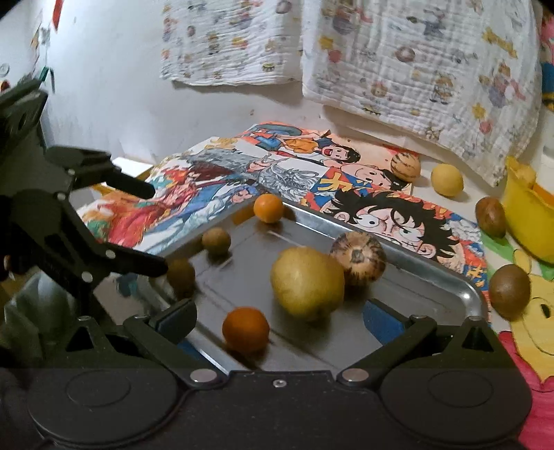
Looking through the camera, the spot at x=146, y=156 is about 1006 mm away.
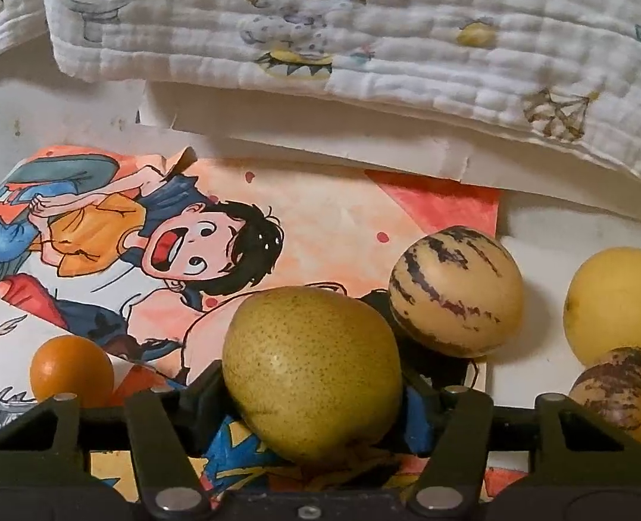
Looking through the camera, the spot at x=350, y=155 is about 236 mm away.
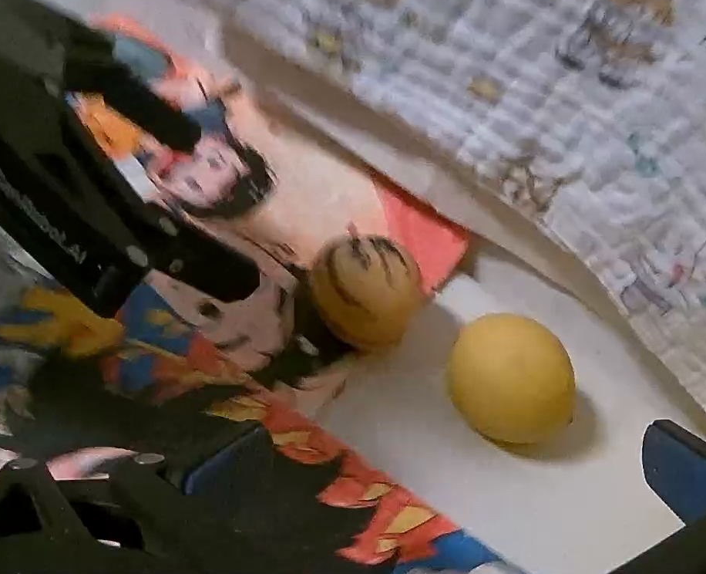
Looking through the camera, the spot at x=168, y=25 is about 412 mm away.
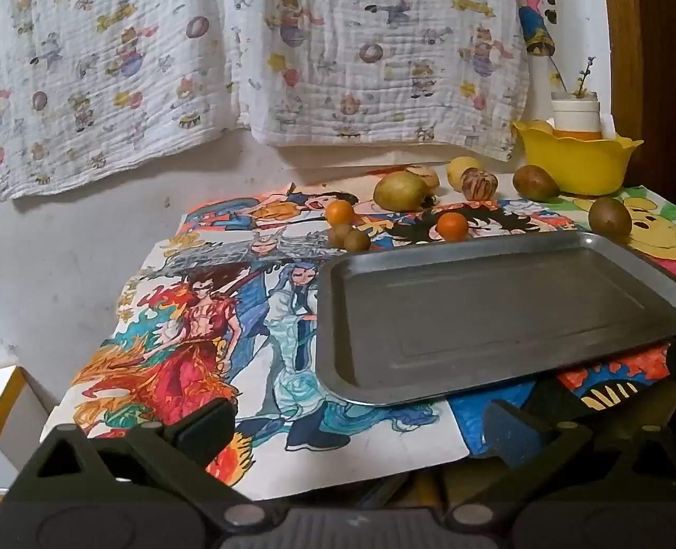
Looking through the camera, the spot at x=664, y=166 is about 521 mm away.
